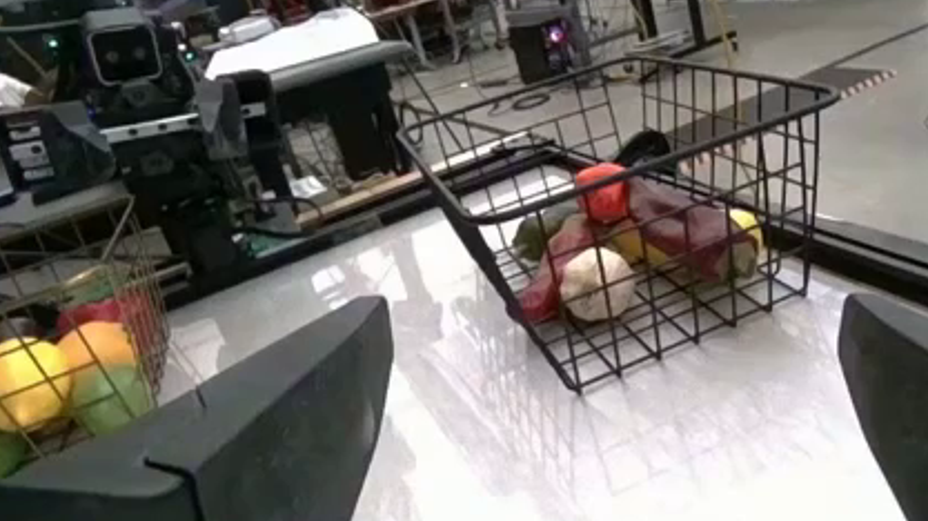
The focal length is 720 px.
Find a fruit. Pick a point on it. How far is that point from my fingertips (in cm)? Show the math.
Where the fingertips would meet: pixel (615, 328), depth ≈ 10.9 cm
Fruit: pixel (23, 390), depth ≈ 47.4 cm
Ahead = object depth - fingertip depth = 47.4 - 10.9 = 36.5 cm
Right of the fingertips ≈ -35.7 cm
Down from the fingertips ≈ 10.4 cm
Total distance = sqrt(ahead^2 + right^2 + down^2) = sqrt(36.5^2 + (-35.7)^2 + 10.4^2) = 52.1 cm
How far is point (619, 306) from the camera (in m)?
0.47
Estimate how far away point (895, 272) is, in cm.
42.7
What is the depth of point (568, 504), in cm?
33.9
